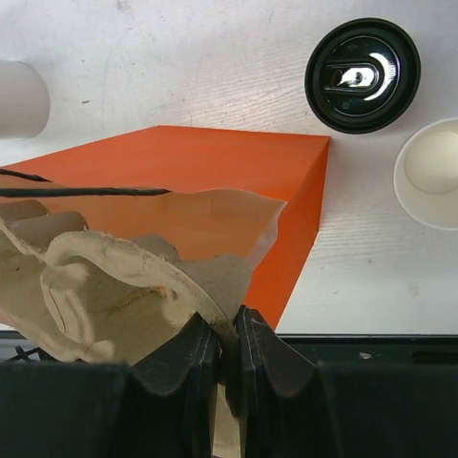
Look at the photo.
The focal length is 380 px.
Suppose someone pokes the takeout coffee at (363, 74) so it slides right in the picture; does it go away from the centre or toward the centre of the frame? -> away from the centre
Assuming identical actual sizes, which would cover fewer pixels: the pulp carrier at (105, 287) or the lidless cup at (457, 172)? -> the lidless cup
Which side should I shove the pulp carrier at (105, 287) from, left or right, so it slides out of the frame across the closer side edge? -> right
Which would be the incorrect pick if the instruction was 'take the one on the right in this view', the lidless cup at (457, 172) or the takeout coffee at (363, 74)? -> the takeout coffee
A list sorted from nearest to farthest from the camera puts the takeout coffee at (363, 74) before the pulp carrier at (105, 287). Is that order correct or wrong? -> wrong
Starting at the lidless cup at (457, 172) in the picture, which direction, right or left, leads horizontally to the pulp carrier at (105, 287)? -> left
